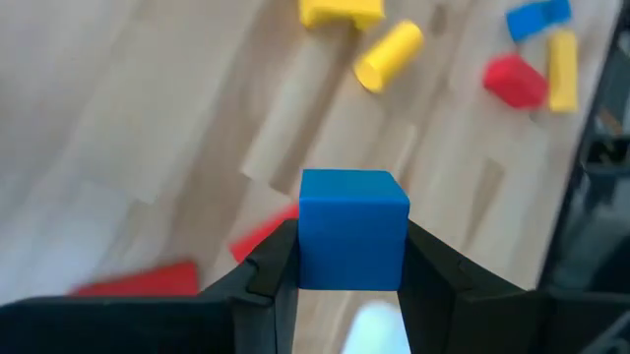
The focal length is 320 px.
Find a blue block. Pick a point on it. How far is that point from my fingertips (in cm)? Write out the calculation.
Where the fingertips would meet: pixel (346, 235), depth ≈ 11.0 cm
Blue block: pixel (352, 231), depth ≈ 8.9 cm
Forward = object depth - fingertip depth = 8.9 - 11.0 = -2.1 cm
Right of the fingertips ≈ 0.0 cm
Down from the fingertips ≈ -0.5 cm
Straight-line distance = sqrt(forward^2 + right^2 + down^2) = sqrt((-2.1)^2 + 0.0^2 + (-0.5)^2) = 2.2 cm
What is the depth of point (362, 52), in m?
0.279
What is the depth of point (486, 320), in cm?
5.5
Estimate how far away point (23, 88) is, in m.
0.189
